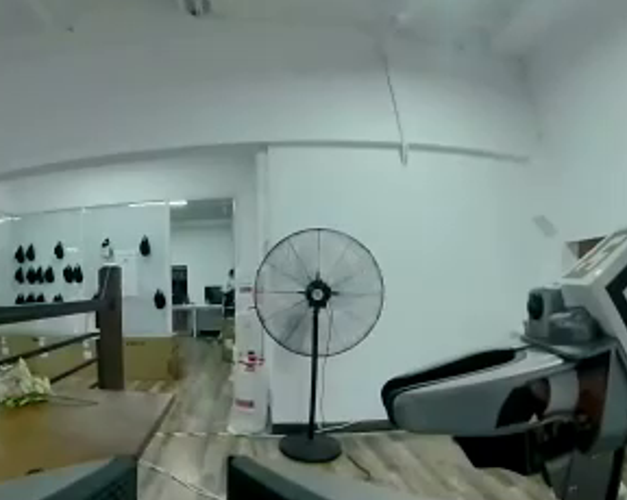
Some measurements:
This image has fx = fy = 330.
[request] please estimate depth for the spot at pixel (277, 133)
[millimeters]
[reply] 2385 mm, roughly.
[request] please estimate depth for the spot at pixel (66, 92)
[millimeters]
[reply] 2058 mm, roughly.
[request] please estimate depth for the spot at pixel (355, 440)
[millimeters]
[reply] 2206 mm, roughly.
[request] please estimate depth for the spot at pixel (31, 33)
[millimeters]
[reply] 2038 mm, roughly.
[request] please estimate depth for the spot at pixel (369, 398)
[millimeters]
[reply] 2337 mm, roughly.
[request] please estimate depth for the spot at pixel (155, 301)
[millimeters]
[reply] 3705 mm, roughly.
